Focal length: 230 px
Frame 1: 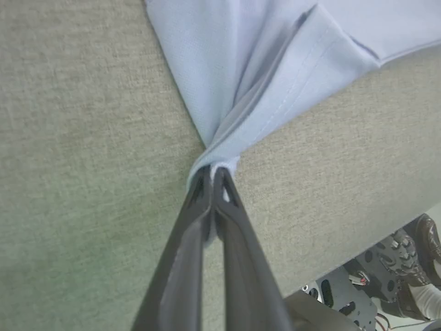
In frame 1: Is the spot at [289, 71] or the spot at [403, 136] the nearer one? The spot at [289, 71].
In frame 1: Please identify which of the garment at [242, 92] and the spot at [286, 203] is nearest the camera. The garment at [242, 92].
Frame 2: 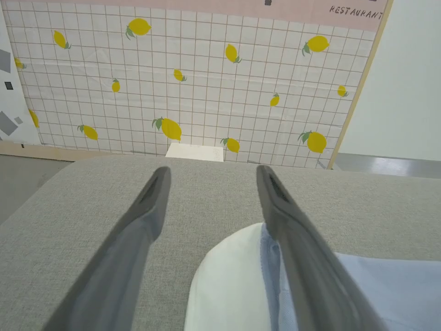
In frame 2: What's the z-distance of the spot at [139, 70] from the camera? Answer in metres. 0.78 m.
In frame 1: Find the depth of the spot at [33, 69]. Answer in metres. 0.08 m.
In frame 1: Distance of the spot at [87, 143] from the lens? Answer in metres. 0.09 m.
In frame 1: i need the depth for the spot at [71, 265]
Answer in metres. 0.10 m.
